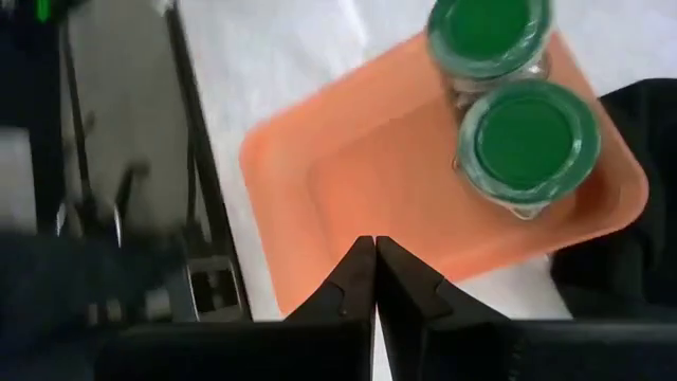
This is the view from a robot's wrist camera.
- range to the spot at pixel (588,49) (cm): 20.8
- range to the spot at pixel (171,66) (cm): 36.7
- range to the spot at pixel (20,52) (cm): 48.8
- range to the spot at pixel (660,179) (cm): 16.7
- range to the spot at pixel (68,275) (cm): 39.8
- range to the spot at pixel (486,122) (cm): 12.6
